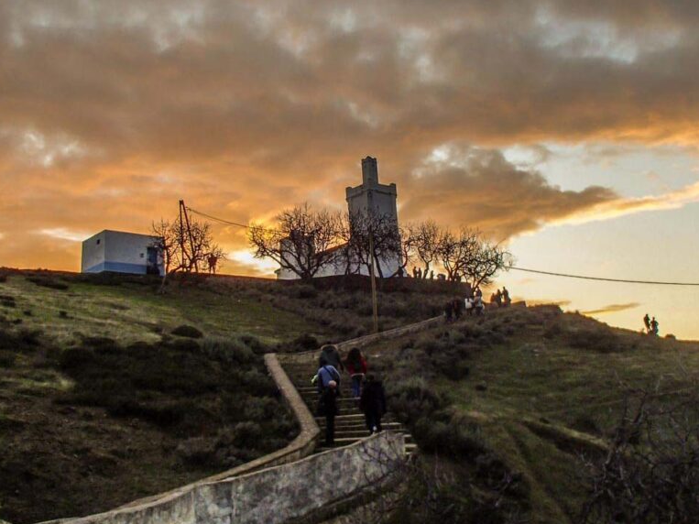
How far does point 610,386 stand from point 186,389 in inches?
628

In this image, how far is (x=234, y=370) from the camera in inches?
911

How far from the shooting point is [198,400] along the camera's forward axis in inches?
750

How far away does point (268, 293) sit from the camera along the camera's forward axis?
54.8 metres

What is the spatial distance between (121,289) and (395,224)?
28129 millimetres

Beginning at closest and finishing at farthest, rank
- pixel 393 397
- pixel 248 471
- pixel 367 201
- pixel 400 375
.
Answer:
1. pixel 248 471
2. pixel 393 397
3. pixel 400 375
4. pixel 367 201

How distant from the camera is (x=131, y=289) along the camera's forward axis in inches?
1839

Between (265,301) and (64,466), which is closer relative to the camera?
(64,466)

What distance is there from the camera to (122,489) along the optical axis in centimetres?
1243

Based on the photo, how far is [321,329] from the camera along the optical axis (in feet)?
137

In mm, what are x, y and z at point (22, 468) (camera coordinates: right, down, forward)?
(-6476, 4113, 12876)

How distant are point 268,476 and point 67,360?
14701 millimetres

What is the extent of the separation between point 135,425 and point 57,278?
32027 millimetres

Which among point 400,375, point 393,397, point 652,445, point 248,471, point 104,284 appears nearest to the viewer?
point 652,445

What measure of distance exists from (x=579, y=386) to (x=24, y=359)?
2022 centimetres

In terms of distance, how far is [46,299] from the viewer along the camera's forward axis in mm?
34895

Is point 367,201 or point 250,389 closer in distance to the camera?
point 250,389

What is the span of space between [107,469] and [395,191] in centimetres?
5491

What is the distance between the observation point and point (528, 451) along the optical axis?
16.2 meters

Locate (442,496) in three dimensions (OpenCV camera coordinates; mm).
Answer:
(1744, 4402, 11574)

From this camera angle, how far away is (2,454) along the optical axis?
13.4m

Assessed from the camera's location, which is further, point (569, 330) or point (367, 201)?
point (367, 201)

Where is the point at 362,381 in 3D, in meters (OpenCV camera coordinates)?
(0.32, 2.88, 15.00)
